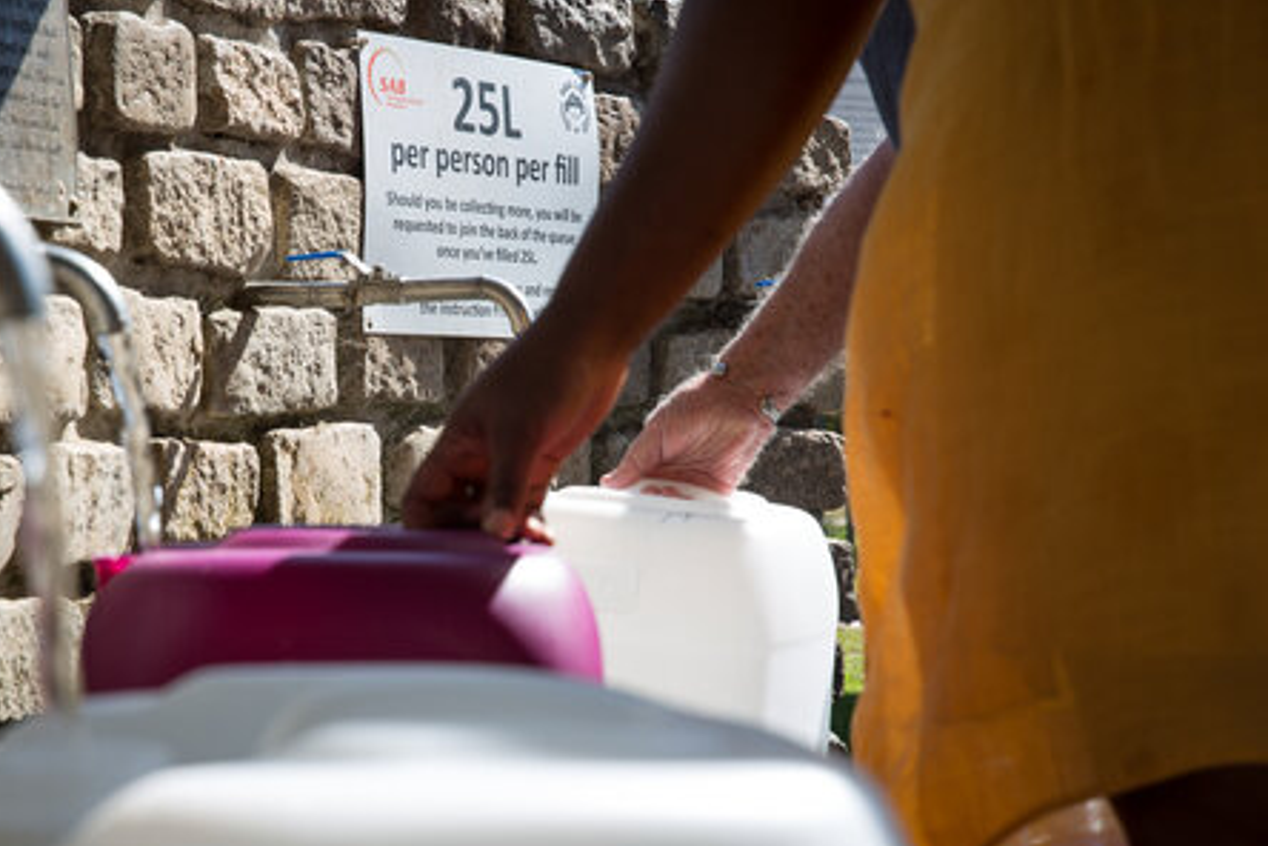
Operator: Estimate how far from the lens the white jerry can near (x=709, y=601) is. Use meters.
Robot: 2.44
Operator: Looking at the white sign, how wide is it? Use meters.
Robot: 0.35
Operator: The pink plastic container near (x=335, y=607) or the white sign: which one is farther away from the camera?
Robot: white sign
